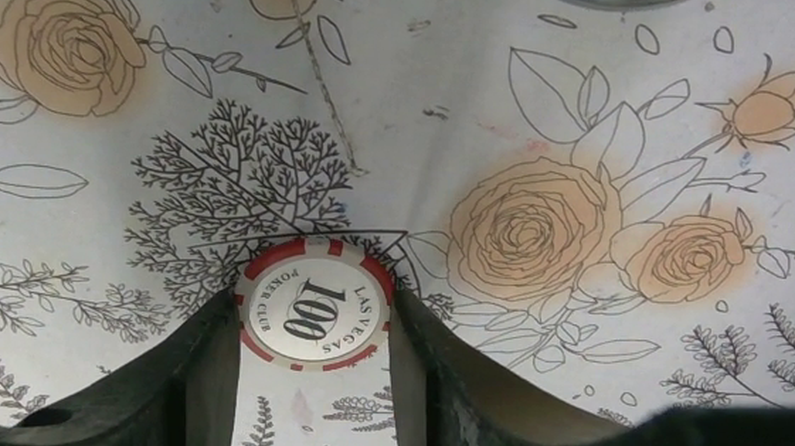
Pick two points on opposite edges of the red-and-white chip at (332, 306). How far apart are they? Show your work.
True size: about 3.6 cm
Opposite edges: (235, 298), (389, 312)
Size in the image = sqrt((389 - 235)^2 + (312 - 298)^2) = 155 px
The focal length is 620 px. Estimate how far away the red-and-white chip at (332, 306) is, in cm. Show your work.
Depth = focal length * true size / size in the image = 620 * 3.6 / 155 = 14.4 cm
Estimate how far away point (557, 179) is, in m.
0.14
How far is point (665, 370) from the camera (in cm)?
16.9
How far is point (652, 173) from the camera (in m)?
0.14
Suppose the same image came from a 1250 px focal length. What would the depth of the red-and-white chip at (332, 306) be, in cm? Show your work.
Depth = focal length * true size / size in the image = 1250 * 3.6 / 155 = 29.0 cm
